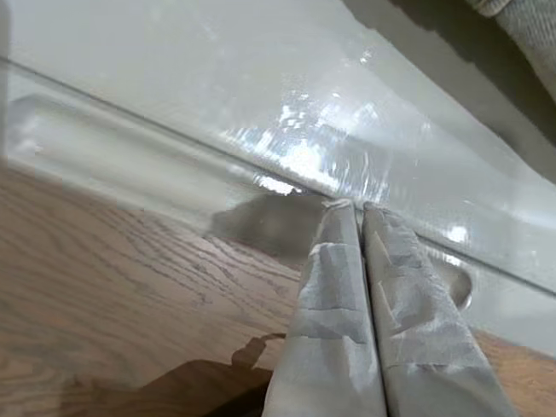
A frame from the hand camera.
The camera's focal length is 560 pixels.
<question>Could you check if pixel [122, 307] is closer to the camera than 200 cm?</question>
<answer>Yes</answer>
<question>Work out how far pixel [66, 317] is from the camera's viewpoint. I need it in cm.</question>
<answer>72.8</answer>
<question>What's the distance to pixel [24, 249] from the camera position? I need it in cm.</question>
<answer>70.5</answer>
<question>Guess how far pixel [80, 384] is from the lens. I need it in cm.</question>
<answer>74.1</answer>
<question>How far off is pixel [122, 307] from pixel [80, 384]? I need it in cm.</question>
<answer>11.7</answer>
